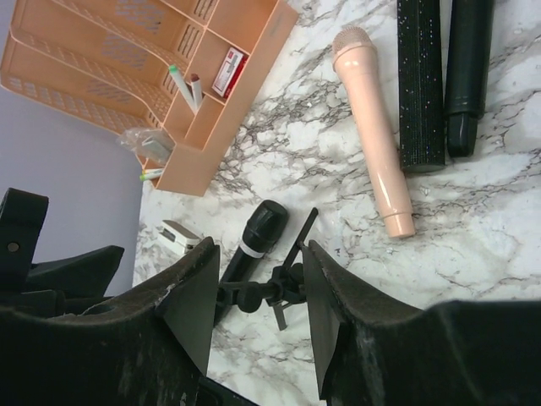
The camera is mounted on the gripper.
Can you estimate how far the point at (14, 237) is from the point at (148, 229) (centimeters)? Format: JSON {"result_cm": 54.3}
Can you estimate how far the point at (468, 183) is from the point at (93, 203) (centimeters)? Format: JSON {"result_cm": 70.6}
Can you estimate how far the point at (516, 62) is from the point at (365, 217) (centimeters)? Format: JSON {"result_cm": 19.2}
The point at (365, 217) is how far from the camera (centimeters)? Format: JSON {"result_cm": 36.2}
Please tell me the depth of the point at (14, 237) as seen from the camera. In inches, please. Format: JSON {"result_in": 6.8}
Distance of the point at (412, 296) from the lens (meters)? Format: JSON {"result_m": 0.318}
